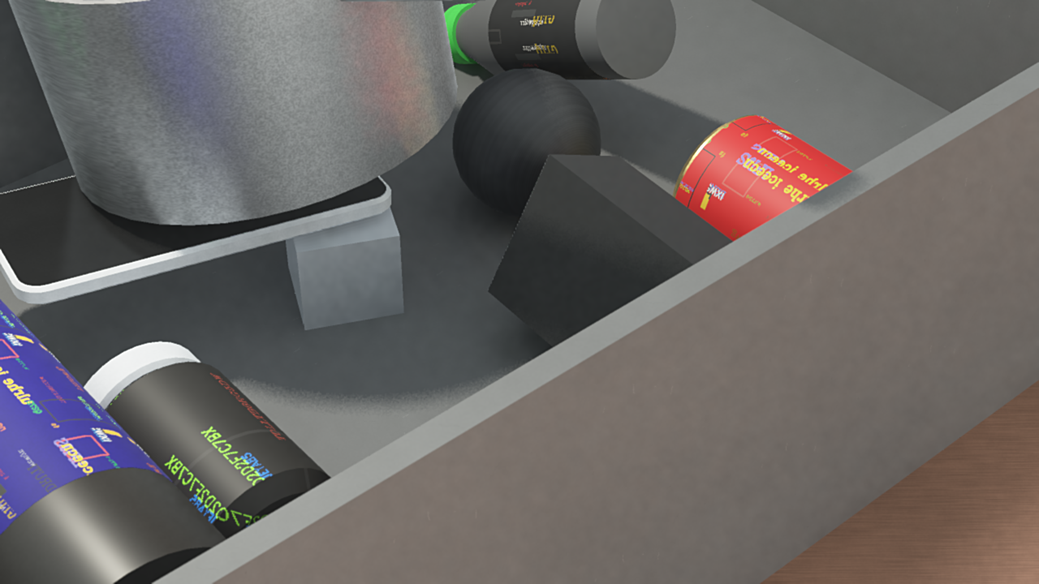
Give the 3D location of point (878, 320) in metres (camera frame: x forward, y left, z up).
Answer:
(0.604, -0.123, -0.010)

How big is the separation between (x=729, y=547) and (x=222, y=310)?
25.8 cm

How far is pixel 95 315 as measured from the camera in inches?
29.80

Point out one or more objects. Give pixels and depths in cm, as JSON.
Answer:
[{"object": "ball", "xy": [519, 134], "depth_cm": 76.2}, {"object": "block", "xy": [347, 272], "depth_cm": 73.5}]

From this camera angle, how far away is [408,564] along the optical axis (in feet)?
1.600

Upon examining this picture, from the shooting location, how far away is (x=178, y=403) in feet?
2.060

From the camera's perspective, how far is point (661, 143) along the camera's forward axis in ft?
2.788

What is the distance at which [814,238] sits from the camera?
0.545 metres

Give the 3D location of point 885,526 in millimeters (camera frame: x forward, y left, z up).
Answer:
(672, -139, -89)

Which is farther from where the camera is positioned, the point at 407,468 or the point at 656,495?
the point at 656,495

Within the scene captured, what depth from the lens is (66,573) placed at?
491 mm

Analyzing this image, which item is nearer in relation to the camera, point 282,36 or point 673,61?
point 282,36

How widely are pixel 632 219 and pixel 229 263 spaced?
201mm

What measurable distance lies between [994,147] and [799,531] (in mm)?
158

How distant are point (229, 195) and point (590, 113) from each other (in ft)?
0.595

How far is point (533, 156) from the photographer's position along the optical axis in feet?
2.501

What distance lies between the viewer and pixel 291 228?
71.7 cm

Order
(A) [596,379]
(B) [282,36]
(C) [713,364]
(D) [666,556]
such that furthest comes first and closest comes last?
(B) [282,36] → (D) [666,556] → (C) [713,364] → (A) [596,379]
